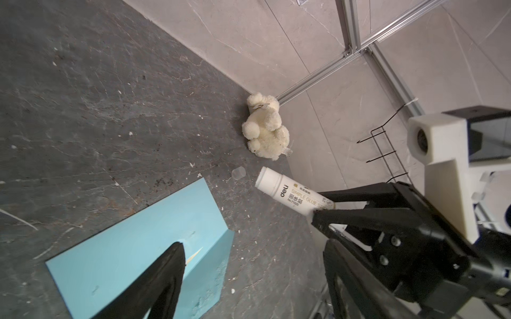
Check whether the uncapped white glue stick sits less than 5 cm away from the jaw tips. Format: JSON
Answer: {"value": false}
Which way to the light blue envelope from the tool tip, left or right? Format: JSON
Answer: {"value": "left"}
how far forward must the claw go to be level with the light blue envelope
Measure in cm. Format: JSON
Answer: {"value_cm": 7.3}
